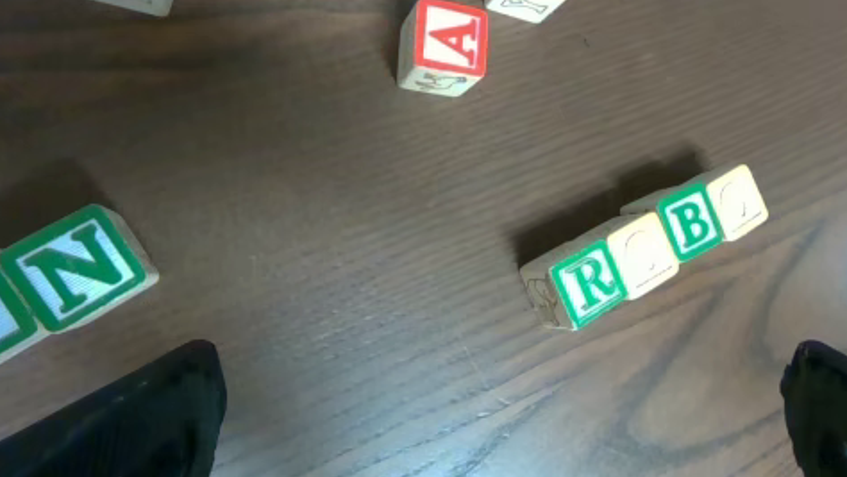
Would you disagree or agree that, from the camera's view, the green-faced cube at <79, 267> is not on the gripper's right?
Answer: Agree
Scanning the photo from its left edge to its right, does the centre come after or before the green-faced cube at <79, 267>?
Answer: After
